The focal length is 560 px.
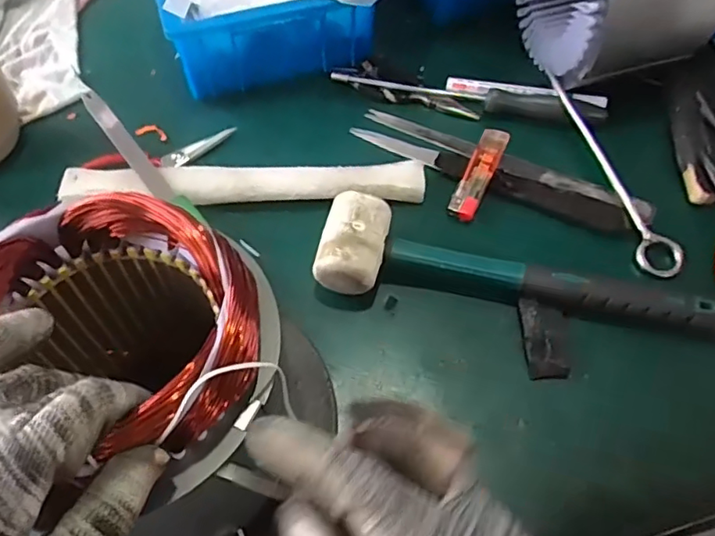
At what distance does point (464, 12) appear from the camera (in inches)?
22.85

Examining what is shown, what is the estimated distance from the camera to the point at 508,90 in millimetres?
529

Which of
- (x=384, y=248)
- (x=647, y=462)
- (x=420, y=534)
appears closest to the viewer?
(x=420, y=534)

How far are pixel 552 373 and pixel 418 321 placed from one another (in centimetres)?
9.7

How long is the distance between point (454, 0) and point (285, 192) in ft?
0.922

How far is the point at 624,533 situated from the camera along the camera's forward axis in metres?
0.344

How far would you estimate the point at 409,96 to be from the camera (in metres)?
0.538

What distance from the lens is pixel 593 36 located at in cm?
45.8

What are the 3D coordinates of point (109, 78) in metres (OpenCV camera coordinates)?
(-0.259, -0.197, 0.573)

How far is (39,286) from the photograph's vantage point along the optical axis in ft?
0.900

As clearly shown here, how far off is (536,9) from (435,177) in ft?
0.625

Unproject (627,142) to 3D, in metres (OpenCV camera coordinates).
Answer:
(0.233, -0.109, 0.506)

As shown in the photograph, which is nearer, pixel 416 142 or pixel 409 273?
pixel 409 273

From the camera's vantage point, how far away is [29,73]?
0.565 m

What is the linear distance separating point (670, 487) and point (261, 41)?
0.466 meters

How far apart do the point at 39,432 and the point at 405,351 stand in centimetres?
27.4

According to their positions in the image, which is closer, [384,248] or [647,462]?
[647,462]

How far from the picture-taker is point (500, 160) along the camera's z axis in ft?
1.603

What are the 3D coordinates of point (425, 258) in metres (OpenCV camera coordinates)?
(0.050, -0.007, 0.425)

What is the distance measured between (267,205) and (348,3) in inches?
7.57

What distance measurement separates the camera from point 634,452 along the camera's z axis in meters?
0.366

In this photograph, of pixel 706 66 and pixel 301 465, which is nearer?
pixel 301 465

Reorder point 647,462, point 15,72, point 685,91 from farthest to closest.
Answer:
point 15,72 → point 685,91 → point 647,462
